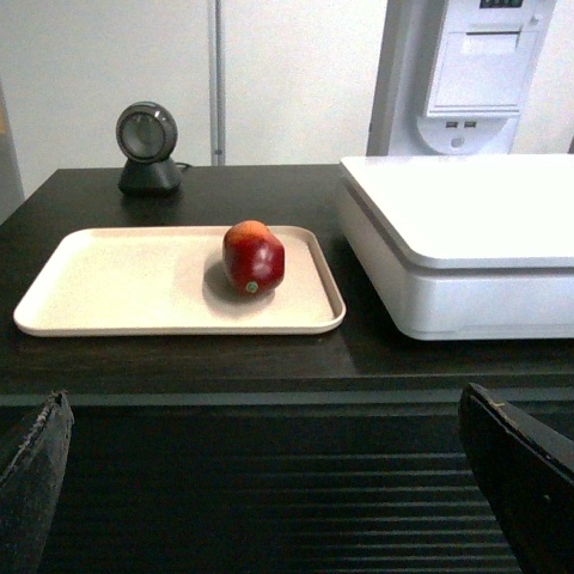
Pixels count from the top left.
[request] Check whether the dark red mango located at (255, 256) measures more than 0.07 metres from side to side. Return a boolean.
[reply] false
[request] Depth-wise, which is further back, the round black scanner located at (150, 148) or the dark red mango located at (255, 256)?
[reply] round black scanner
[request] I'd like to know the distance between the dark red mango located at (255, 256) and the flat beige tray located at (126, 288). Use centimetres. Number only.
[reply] 14.1
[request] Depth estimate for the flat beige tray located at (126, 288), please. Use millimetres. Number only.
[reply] 494
